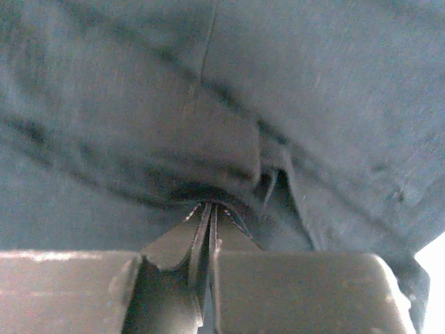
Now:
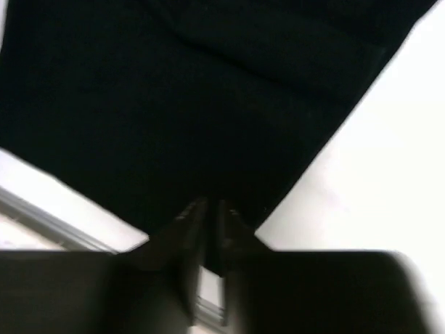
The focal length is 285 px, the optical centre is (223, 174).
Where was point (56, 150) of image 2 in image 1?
out of view
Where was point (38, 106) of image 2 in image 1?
out of view
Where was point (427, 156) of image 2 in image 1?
out of view
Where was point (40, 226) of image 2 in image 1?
out of view
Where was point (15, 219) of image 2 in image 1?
out of view
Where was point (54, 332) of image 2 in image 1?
on the gripper
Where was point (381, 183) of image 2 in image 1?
out of view
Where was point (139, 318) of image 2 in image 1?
on the gripper
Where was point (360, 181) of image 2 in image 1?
out of view
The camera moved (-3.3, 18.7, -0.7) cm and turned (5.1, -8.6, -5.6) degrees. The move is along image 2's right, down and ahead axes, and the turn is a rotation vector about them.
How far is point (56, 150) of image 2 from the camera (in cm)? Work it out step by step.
Same point in image 1: out of view, so can't triangulate
Estimated depth ≈ 24.7 cm
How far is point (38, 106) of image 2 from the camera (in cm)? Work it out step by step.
Same point in image 1: out of view, so can't triangulate
Estimated depth ≈ 23.7 cm
